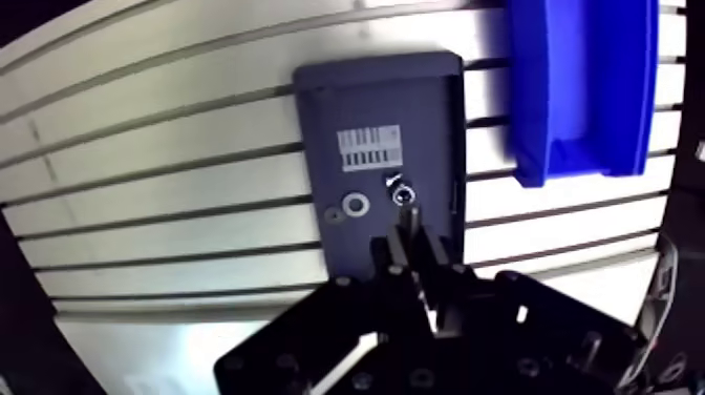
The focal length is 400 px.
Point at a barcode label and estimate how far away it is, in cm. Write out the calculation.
Position in the image: (368, 147)
Edges: (339, 151), (401, 145)
Size in the image = sqrt((401 - 339)^2 + (151 - 145)^2) = 62 px
Real size ≈ 5.1 cm
Depth = focal length * real size / size in the image = 400 * 5.1 / 62 = 32.9 cm
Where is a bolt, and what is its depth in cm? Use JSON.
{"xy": [402, 192], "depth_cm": 34.3}
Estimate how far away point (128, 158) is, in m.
0.34
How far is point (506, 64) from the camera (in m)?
0.30
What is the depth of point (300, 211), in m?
0.37
